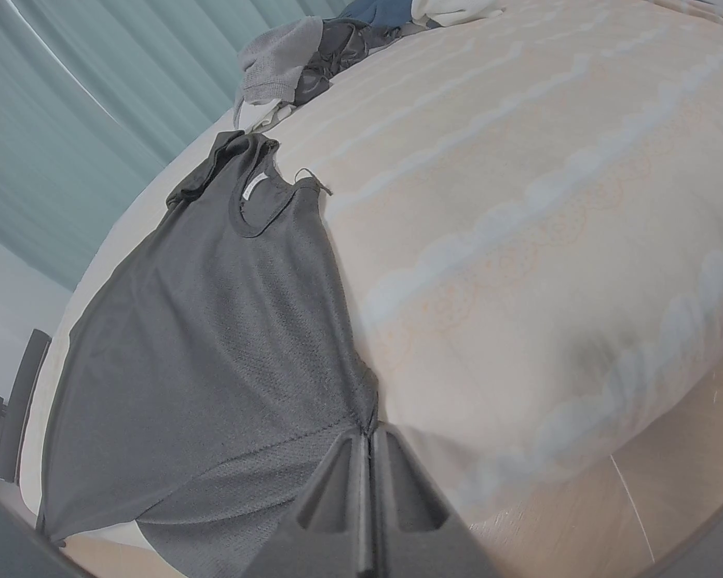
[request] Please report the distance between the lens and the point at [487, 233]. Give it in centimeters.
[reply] 10.6 centimeters, roughly.
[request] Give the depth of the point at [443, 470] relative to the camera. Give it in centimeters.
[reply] Its depth is about 7.6 centimeters.
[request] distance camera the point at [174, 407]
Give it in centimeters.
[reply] Depth: 13.8 centimeters.
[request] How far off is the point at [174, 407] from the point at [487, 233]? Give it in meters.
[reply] Close to 0.197 meters.
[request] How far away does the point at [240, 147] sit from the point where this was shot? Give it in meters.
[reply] Its depth is about 0.330 meters.
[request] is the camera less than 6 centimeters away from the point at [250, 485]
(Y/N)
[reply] N
